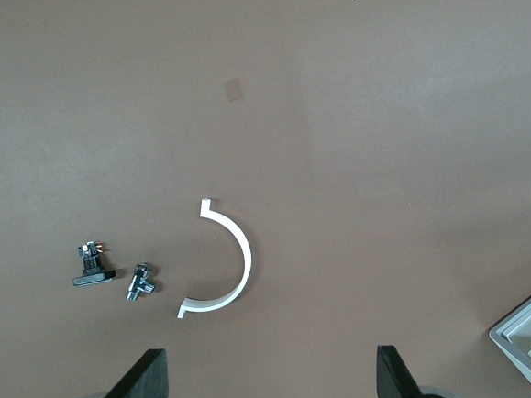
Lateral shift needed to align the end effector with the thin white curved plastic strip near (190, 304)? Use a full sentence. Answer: Lining my fingers up with the thin white curved plastic strip near (190, 304) takes a sideways move of 6.2 inches left.
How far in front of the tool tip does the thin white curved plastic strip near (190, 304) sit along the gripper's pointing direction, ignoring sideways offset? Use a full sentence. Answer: The gripper's remaining advance to be level with the thin white curved plastic strip near (190, 304) is 15.4 inches.
